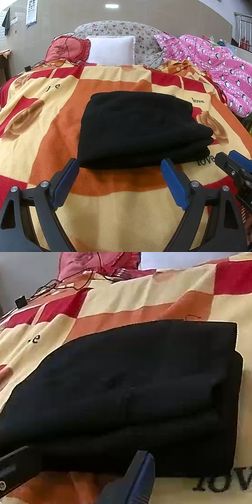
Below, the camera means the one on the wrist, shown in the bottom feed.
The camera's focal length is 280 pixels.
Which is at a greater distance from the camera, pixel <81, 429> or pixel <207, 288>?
pixel <207, 288>
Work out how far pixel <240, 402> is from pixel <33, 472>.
159 mm
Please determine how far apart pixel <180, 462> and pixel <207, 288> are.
291 mm
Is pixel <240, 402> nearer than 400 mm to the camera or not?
yes
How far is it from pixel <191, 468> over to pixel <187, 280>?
322 mm
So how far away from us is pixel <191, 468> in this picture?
158 mm
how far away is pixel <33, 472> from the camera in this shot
165 mm
